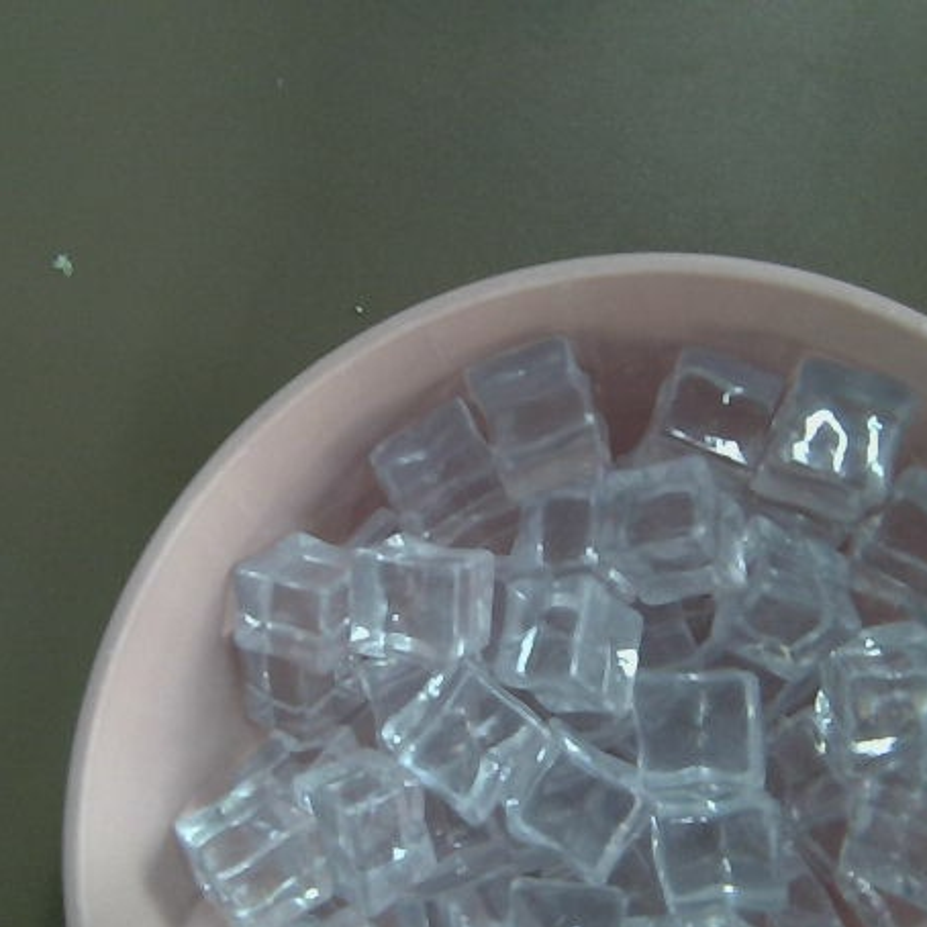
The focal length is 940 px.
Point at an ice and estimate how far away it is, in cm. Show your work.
Location: (840, 423)
Opposite edges: (810, 513), (860, 371)
Apparent size = sqrt((860 - 810)^2 + (513 - 371)^2) = 151 px
Real size ≈ 2.9 cm
Depth = focal length * real size / apparent size = 940 * 2.9 / 151 = 18.1 cm
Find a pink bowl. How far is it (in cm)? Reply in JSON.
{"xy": [164, 734], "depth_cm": 18.2}
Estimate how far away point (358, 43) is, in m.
0.264
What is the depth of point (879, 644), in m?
0.187
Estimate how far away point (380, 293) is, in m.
0.261
